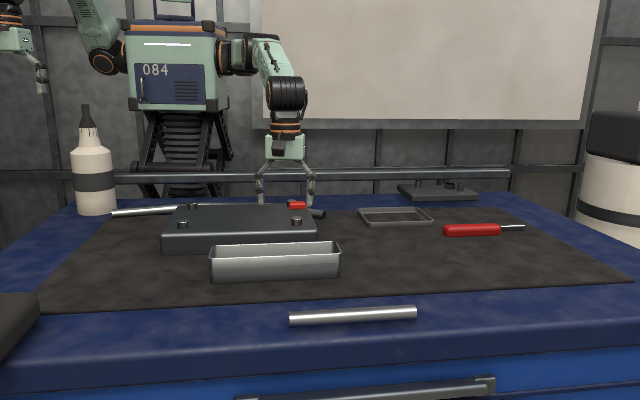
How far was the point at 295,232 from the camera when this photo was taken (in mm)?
847

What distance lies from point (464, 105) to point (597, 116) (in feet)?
4.301

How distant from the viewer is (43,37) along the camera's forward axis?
227.3cm

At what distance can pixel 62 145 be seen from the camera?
245.2 cm

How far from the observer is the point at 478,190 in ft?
9.515

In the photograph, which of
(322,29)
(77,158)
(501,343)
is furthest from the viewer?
(322,29)

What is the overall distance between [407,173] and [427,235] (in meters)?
0.376

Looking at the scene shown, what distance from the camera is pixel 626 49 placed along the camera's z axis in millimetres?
2790

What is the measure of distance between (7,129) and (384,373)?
2.601 m

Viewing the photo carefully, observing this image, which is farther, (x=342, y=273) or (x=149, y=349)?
(x=342, y=273)

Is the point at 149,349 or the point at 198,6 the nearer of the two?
the point at 149,349

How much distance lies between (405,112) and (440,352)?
209.9cm

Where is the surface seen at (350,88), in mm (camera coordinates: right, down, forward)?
(172, -628, 2468)

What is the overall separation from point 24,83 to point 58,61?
0.218 metres

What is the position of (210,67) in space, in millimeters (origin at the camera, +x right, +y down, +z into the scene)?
(-347, -420, 1388)

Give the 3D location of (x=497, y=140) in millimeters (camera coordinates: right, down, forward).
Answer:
(1145, -384, 2826)

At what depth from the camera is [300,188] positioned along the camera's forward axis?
8.837ft

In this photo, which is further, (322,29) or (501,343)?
(322,29)

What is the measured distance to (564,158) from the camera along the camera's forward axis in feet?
9.614

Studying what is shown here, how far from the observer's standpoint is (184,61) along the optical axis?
138.0 centimetres

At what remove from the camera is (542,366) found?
65.3cm

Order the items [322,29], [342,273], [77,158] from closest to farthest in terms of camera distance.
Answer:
[342,273], [77,158], [322,29]

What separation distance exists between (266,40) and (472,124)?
192.3cm
